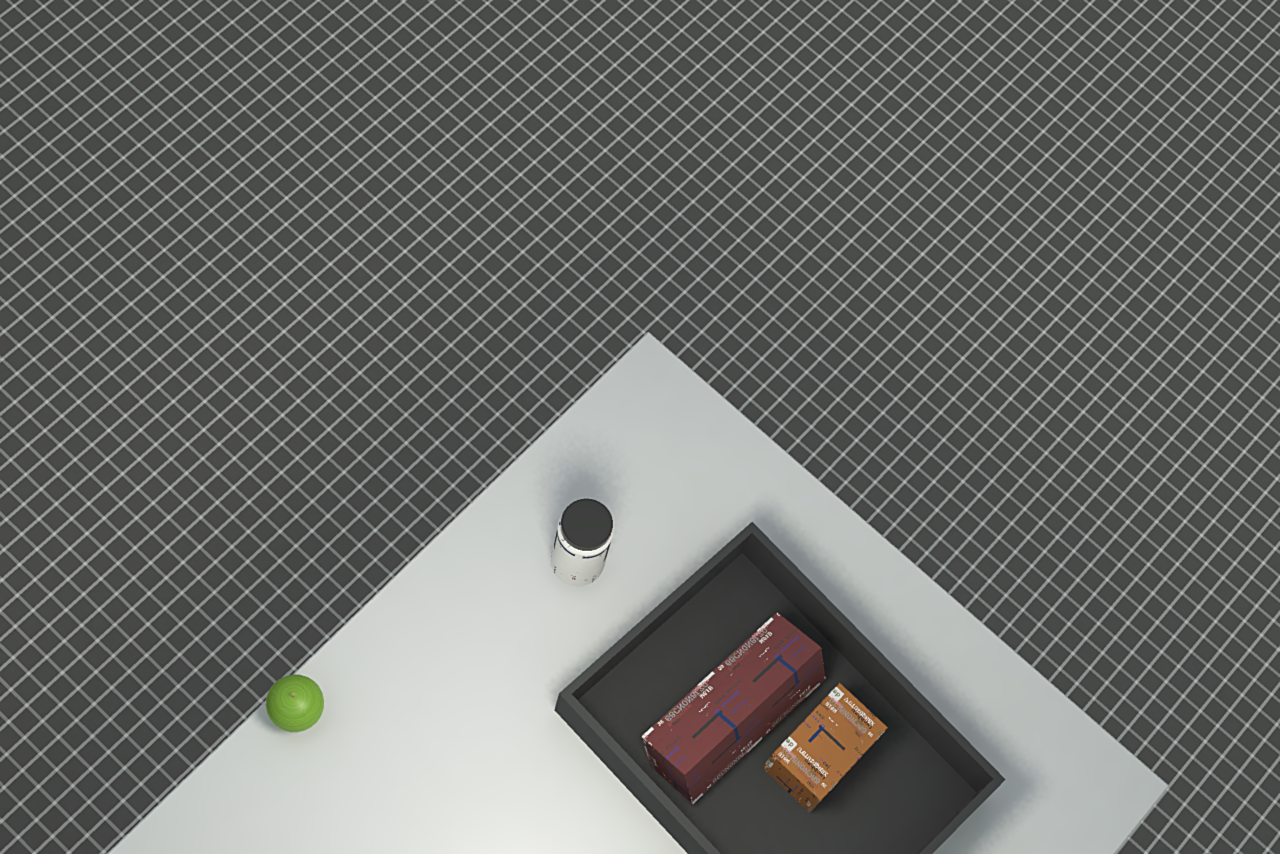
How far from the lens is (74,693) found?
295.1 cm

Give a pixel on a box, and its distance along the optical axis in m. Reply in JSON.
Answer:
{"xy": [824, 747], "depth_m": 2.199}

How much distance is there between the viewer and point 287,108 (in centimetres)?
335.7

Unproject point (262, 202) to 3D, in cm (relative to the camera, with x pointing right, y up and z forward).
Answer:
(-61.9, 36.8, 328.7)

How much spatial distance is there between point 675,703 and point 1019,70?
1708mm

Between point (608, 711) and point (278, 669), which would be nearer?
point (608, 711)

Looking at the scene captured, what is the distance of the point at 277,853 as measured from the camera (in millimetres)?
2161

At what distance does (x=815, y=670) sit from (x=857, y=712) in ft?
0.218

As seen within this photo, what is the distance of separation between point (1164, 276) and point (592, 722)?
1.664 meters

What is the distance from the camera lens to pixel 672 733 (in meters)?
2.180

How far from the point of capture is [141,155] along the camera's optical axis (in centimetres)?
329.5

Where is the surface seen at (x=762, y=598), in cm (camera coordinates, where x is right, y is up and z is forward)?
(14.2, -19.9, 232.7)

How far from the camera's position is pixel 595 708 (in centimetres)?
225.7

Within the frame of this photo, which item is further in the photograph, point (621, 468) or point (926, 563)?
point (926, 563)

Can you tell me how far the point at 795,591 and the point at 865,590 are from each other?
0.101m

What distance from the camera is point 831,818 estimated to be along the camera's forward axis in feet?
7.344

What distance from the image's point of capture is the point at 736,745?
7.220ft

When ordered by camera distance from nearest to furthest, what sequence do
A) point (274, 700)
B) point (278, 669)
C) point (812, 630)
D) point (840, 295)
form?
point (274, 700), point (812, 630), point (278, 669), point (840, 295)
